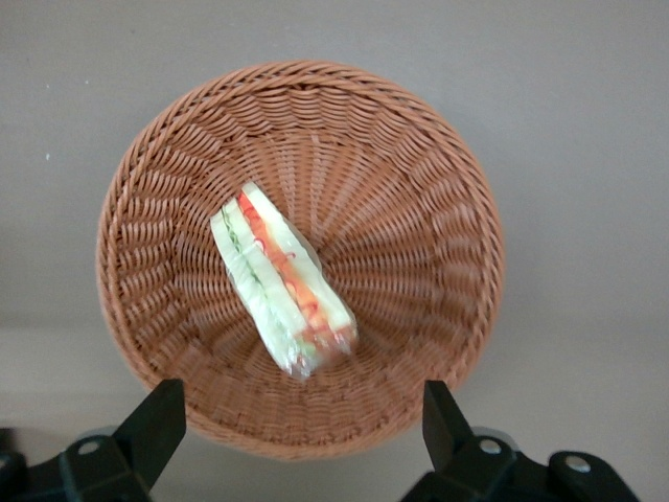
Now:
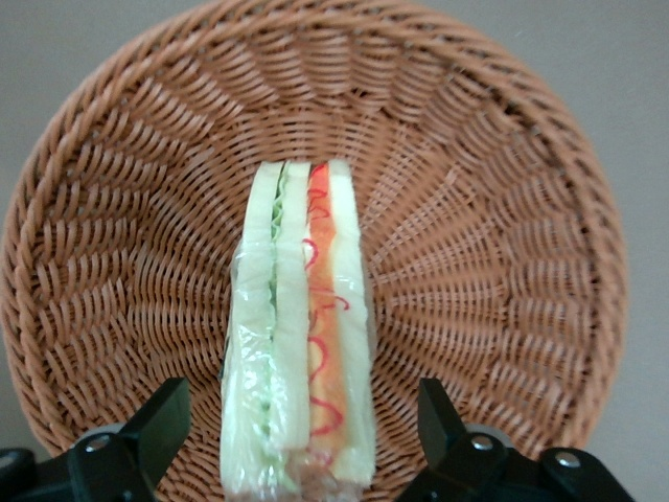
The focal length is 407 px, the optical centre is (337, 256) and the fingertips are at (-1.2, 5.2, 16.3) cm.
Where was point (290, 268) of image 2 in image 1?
[255, 258]
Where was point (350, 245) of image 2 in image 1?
[277, 224]
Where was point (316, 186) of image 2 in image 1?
[245, 207]
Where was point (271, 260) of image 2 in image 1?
[244, 262]
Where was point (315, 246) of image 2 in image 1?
[260, 239]
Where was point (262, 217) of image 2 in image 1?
[228, 245]
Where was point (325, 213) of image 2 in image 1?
[257, 218]
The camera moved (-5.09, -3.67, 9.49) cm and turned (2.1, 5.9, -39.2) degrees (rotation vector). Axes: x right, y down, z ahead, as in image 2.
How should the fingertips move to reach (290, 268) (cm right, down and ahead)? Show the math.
In image 1: (255, 258)
Lens distortion: small
Corrected for the turn = (255, 258) rotated by (-2.1, -5.9, 39.2) degrees = (227, 204)
Disparity in y = 204 - 268 = -64 px
Pixels from centre = 204 - 256 = -52 px
Depth = (focal length * move down - pixels from centre * move ahead) / disparity = (407 * (-3.67) - (-52) * 9.49) / (-64) = (-1493.69 - (-493.48)) / (-64) = -1000.21 / (-64) = 15.6 cm
Right of the camera = (x - centre x) * depth / focal length = (290 - 337) * 15.6 / 407 = -1.8 cm
Down from the camera = (y - centre y) * depth / focal length = (268 - 256) * 15.6 / 407 = 0.5 cm
From the fingertips = (right, down, depth) - fingertips = (-1.8, 0.5, 15.6) - (-1.2, 5.2, 16.3) = (-0.6, -4.7, -0.7) cm
Would the fingertips close on that exact spot? no
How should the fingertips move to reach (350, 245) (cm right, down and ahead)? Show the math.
In image 1: (277, 224)
Lens distortion: small
Corrected for the turn = (277, 224) rotated by (-2.1, -5.9, 39.2) degrees = (266, 192)
Disparity in x = 266 - 350 = -84 px
Pixels from centre = 266 - 337 = -71 px
Depth = (focal length * move right - pixels from centre * move ahead) / disparity = (407 * (-5.09) - (-71) * 9.49) / (-84) = (-2071.63 - (-673.79)) / (-84) = -1397.84 / (-84) = 16.6 cm
Right of the camera = (x - centre x) * depth / focal length = (350 - 337) * 16.6 / 407 = 0.5 cm
Down from the camera = (y - centre y) * depth / focal length = (245 - 256) * 16.6 / 407 = -0.4 cm
From the fingertips = (right, down, depth) - fingertips = (0.5, -0.4, 16.6) - (-1.2, 5.2, 16.3) = (1.7, -5.6, 0.3) cm
Would the fingertips close on that exact spot? no
